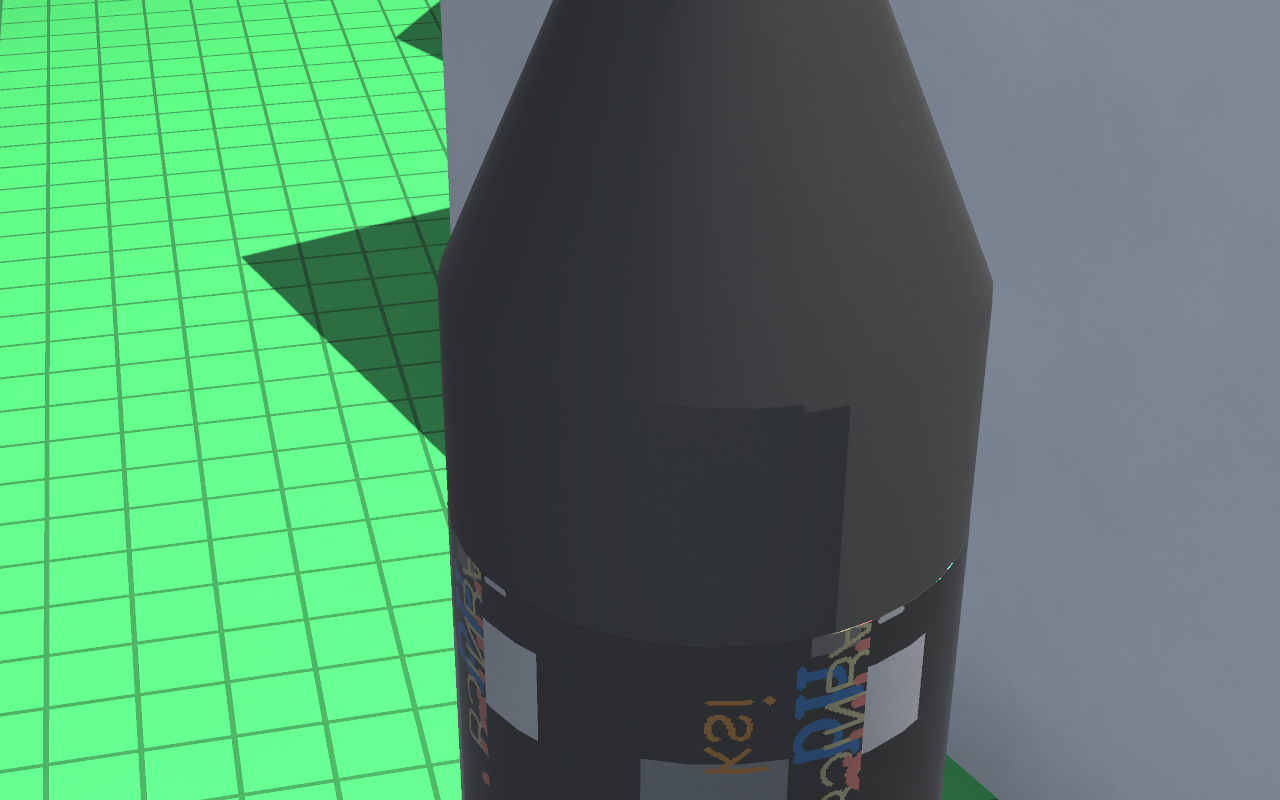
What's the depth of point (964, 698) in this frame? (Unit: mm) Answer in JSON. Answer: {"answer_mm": 462}
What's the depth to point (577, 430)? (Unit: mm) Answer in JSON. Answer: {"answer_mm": 250}
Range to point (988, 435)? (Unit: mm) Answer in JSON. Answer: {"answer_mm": 428}
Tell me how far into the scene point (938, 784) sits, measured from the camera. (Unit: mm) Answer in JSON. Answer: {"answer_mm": 303}
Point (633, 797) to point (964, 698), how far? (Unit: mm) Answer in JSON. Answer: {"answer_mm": 202}
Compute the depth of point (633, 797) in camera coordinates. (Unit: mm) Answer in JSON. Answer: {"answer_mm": 275}
